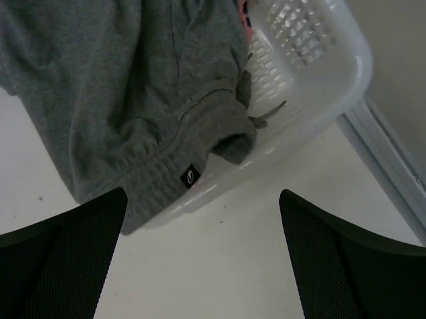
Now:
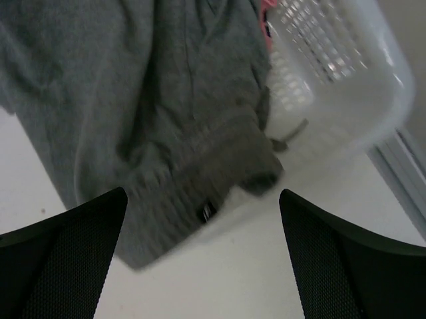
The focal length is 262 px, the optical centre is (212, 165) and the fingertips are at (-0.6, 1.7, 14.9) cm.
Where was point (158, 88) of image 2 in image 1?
[147, 70]
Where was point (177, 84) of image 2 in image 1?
[164, 67]
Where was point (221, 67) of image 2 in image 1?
[204, 51]
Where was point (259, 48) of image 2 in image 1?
[238, 34]
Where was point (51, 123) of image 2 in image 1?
[48, 101]
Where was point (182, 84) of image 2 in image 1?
[169, 68]
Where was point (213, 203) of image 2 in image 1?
[196, 167]
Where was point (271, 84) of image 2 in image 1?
[253, 70]
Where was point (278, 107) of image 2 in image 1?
[260, 93]
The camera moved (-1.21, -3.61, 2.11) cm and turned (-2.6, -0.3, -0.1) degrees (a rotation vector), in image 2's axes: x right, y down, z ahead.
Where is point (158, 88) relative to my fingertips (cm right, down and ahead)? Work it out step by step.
Same point in image 1: (147, 70)
Lens distortion: small
Without the rotation = (147, 70) rotated by (2.6, 0.3, 0.1) degrees = (147, 56)
Shift in y = 56 - 88 = -32 px
Pixels from centre = 56 - 165 = -109 px
Depth = (focal length * move down - pixels from centre * move ahead) / shift = (262 * (-3.61) - (-109) * 2.11) / (-32) = (-945.82 - (-229.99)) / (-32) = -715.83 / (-32) = 22.4 cm
Right of the camera = (x - centre x) * depth / focal length = (158 - 212) * 22.4 / 262 = -4.6 cm
Down from the camera = (y - centre y) * depth / focal length = (88 - 165) * 22.4 / 262 = -6.6 cm
Offset = (right, down, depth) - fingertips = (-4.6, -6.6, 22.4) - (-0.6, 1.7, 14.9) = (-4.0, -8.3, 7.5) cm
Would the fingertips close on that exact spot? no
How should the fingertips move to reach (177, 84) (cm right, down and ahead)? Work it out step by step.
Same point in image 1: (164, 67)
Lens distortion: small
Without the rotation = (164, 67) rotated by (2.6, 0.3, 0.1) degrees = (165, 53)
Shift in y = 53 - 84 = -31 px
Pixels from centre = 53 - 165 = -112 px
Depth = (focal length * move down - pixels from centre * move ahead) / shift = (262 * (-3.61) - (-112) * 2.11) / (-31) = (-945.82 - (-236.32)) / (-31) = -709.5 / (-31) = 22.9 cm
Right of the camera = (x - centre x) * depth / focal length = (177 - 212) * 22.9 / 262 = -3.1 cm
Down from the camera = (y - centre y) * depth / focal length = (84 - 165) * 22.9 / 262 = -7.1 cm
Offset = (right, down, depth) - fingertips = (-3.1, -7.1, 22.9) - (-0.6, 1.7, 14.9) = (-2.5, -8.8, 8.0) cm
Would the fingertips close on that exact spot? no
